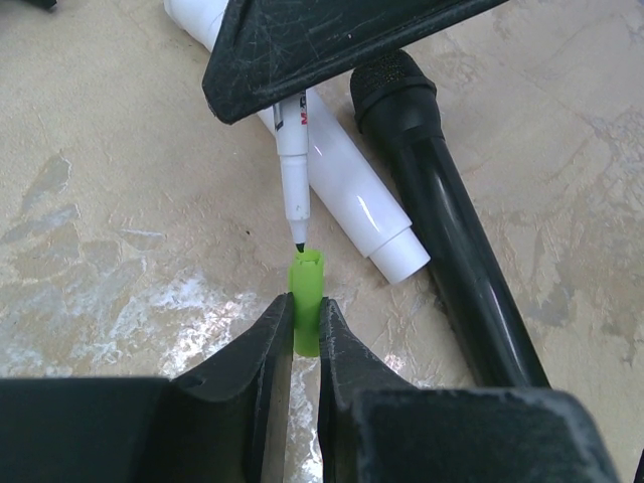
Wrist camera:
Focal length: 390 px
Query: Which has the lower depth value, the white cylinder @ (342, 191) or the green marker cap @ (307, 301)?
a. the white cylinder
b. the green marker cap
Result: b. the green marker cap
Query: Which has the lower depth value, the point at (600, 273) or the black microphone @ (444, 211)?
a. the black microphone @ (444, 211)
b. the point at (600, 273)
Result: a. the black microphone @ (444, 211)
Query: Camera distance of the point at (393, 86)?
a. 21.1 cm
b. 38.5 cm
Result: a. 21.1 cm
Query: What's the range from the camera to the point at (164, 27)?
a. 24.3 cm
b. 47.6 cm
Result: a. 24.3 cm
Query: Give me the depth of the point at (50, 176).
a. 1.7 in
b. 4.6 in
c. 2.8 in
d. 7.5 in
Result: d. 7.5 in
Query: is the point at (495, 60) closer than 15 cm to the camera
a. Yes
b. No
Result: b. No
